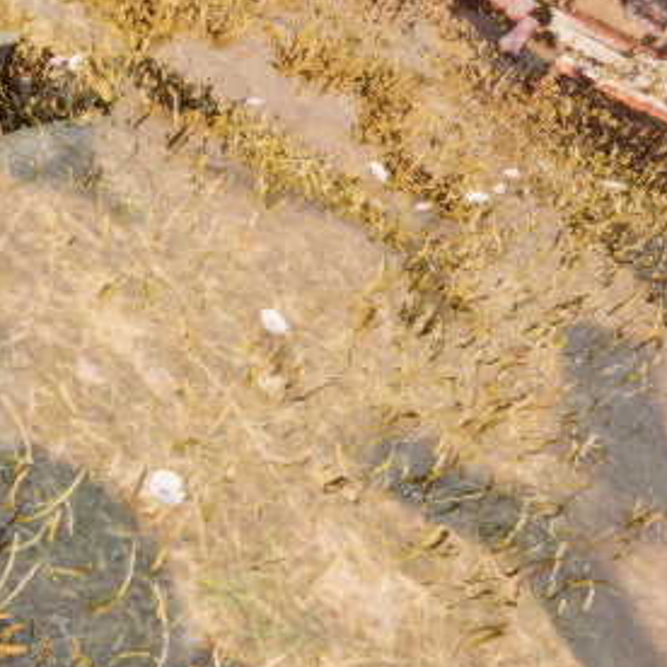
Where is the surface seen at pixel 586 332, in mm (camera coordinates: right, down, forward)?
(2554, 57, 8853)

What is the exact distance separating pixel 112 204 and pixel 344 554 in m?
2.83

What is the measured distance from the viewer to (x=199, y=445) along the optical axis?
4603 mm

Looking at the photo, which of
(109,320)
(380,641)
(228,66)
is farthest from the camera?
(228,66)

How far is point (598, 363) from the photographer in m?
8.60

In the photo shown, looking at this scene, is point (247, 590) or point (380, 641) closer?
point (247, 590)

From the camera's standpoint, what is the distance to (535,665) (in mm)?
5026

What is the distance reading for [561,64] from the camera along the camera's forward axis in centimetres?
1277

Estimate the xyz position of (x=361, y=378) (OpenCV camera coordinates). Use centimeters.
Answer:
(17, 37, 610)

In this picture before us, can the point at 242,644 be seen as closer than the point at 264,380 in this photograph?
Yes

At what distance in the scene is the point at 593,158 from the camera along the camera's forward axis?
12618 mm

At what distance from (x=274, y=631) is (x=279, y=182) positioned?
4.59 metres

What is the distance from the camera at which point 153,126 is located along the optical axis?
685cm

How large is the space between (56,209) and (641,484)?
5732mm

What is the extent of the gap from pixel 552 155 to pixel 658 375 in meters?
4.22

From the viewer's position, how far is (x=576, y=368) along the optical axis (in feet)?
27.2

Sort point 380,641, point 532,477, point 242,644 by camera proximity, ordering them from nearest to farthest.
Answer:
point 242,644 < point 380,641 < point 532,477

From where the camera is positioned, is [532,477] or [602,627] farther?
[532,477]

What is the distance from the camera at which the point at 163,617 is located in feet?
11.8

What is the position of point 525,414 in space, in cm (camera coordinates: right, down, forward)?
(161, 75, 714)

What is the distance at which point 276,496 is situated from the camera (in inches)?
176

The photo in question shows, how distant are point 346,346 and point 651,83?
9.55 metres

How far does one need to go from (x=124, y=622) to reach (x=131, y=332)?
1995 mm
